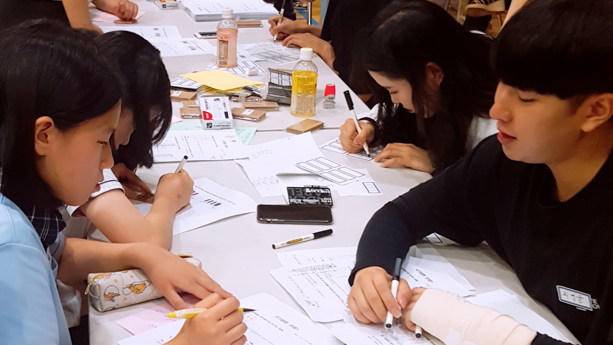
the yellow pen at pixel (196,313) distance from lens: 1.45m
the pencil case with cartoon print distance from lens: 1.69m
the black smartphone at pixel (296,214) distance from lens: 1.97m
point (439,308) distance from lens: 1.56m
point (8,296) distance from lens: 1.38m
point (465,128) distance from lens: 2.13m
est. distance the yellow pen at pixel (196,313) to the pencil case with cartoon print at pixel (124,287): 0.27m
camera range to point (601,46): 1.52m
